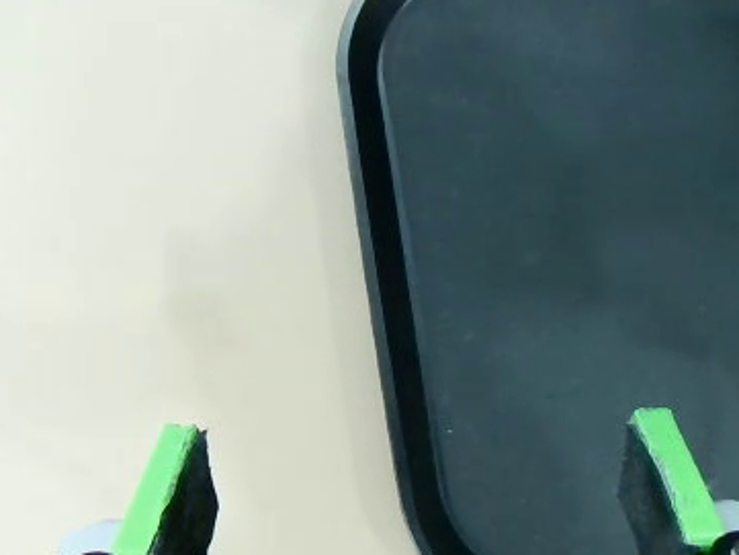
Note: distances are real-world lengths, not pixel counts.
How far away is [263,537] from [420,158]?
152mm

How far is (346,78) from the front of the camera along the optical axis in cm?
26.1

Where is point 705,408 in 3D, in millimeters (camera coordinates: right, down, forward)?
(123, 50, 251)

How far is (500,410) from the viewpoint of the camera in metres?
0.257

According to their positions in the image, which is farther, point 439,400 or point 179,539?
point 439,400

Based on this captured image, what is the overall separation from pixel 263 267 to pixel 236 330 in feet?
0.084

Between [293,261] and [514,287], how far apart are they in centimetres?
8.1

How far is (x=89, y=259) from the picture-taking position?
27.9 cm

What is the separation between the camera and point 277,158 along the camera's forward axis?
0.277 m

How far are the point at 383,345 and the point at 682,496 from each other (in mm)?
146

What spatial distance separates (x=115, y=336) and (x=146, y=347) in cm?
1.4

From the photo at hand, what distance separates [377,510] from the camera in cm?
26.0

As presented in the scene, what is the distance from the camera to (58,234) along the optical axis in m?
0.281

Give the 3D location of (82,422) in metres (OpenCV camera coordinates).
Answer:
(-0.112, 0.057, 0.272)

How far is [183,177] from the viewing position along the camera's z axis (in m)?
0.279

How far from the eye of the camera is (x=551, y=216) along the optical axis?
10.35 inches

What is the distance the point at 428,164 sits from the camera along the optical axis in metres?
0.269

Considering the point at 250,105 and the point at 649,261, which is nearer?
the point at 649,261

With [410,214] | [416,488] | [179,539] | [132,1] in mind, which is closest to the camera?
[179,539]

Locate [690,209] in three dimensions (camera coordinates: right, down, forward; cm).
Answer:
(12.0, -2.4, 25.9)

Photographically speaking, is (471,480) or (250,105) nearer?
(471,480)

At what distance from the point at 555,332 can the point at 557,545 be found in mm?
78

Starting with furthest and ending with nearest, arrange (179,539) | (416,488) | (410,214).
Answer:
1. (410,214)
2. (416,488)
3. (179,539)
